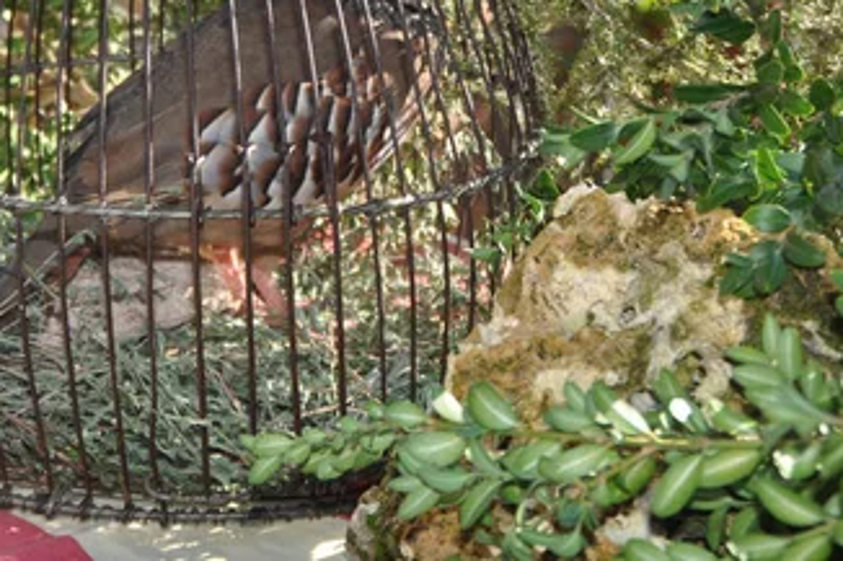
The photo places the porous rock at a depth of 1.2 m.
Between the surface at 515,360 and the metal birdcage, the one lying at greater depth is the metal birdcage.
The surface at 707,254 sits 1.2 m from the camera.
The brown bird is at a depth of 1.4 m.
The surface at 764,303 lies at roughly 1.2 m from the camera.
Along the camera's viewing axis, the surface at 621,244 is 1.2 m out.
